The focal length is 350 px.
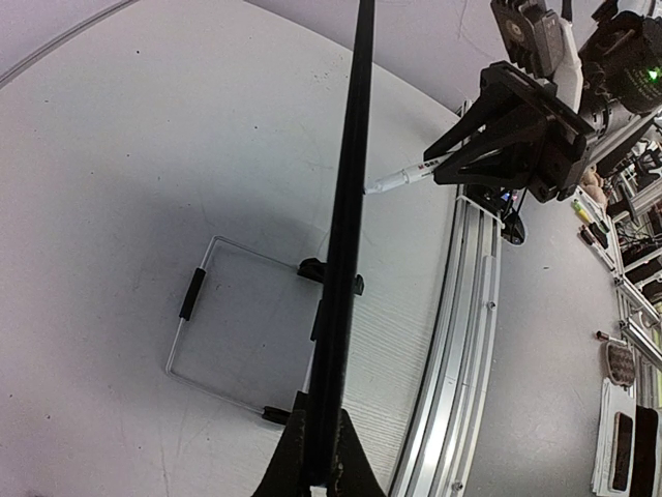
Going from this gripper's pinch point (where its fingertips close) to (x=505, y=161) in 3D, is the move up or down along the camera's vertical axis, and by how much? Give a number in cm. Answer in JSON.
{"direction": "up", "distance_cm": 11.0}

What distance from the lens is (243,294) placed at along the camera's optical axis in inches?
13.72

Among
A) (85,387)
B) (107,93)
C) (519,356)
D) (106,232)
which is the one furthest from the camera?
(519,356)

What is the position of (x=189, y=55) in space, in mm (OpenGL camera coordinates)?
(-215, 303, -490)

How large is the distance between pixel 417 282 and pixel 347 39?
0.538 metres

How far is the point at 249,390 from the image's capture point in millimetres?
306

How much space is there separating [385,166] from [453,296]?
215 millimetres

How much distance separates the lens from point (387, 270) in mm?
425

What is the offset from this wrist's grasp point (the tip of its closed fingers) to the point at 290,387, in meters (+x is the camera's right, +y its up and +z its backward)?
(-0.031, -0.088, -0.226)

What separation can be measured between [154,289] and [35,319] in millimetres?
130

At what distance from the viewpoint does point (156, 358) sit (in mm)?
288

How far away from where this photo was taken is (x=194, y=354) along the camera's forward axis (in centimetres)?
30.3

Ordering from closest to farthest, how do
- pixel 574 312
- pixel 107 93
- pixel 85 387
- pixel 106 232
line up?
pixel 85 387 < pixel 106 232 < pixel 107 93 < pixel 574 312

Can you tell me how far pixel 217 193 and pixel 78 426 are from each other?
0.288m

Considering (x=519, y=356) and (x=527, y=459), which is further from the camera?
(x=519, y=356)

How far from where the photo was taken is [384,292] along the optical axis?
0.409 m

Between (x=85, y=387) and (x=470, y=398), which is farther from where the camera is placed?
(x=470, y=398)

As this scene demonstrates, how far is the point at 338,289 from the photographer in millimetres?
64

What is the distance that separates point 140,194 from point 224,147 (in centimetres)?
12.5

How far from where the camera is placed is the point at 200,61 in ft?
1.608

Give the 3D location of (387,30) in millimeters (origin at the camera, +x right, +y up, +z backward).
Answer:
(134, 432, -624)

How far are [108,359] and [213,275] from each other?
0.446ft

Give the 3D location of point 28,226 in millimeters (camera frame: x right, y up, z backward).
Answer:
(-316, 17, -288)

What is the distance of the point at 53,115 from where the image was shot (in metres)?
0.355

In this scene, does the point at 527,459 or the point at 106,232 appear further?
the point at 527,459

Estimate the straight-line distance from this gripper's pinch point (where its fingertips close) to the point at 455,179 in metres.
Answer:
0.181

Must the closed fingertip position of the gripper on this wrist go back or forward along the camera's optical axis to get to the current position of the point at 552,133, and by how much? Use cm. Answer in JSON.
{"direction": "forward", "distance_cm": 9.8}
